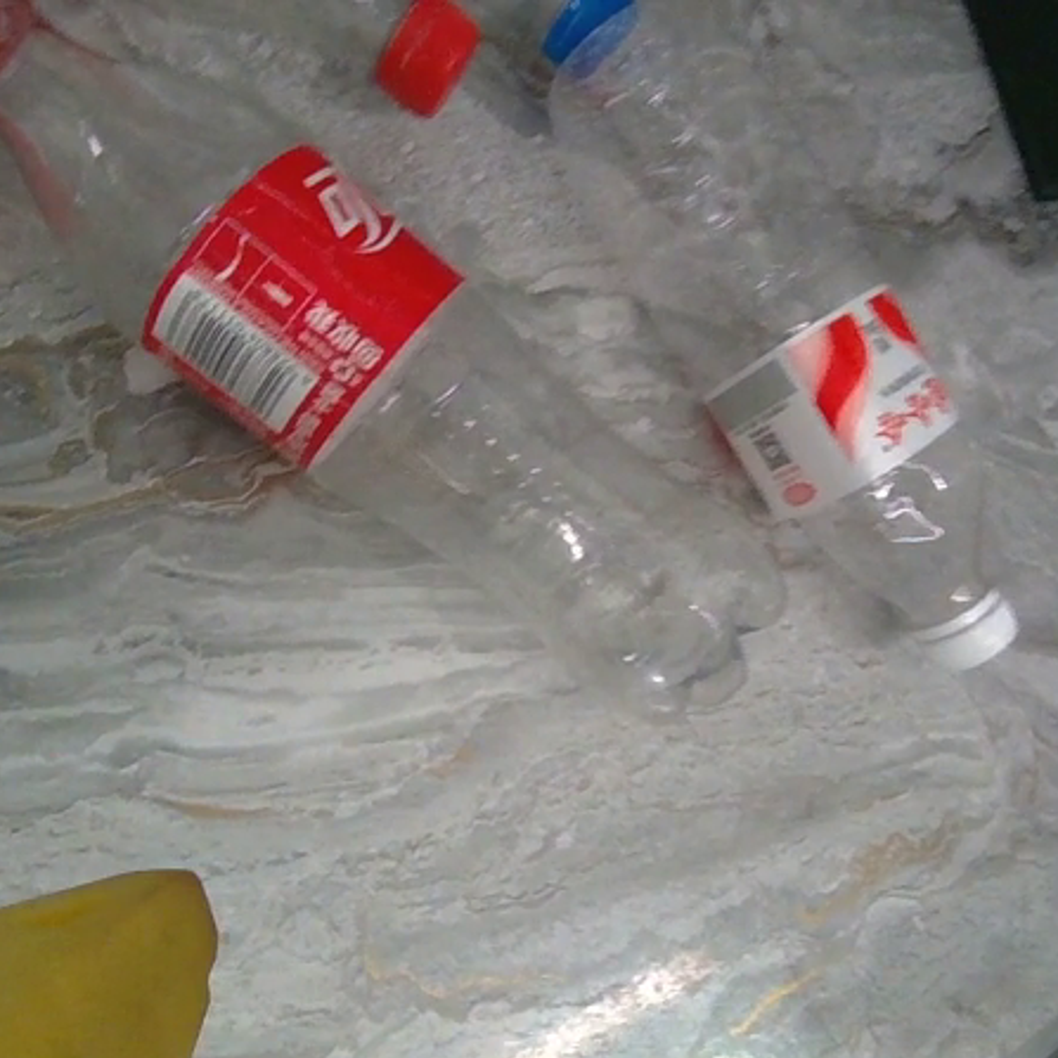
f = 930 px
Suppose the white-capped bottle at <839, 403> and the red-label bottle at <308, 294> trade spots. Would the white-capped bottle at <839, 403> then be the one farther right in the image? no
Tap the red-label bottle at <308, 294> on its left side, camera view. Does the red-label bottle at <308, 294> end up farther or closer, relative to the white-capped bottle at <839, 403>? closer
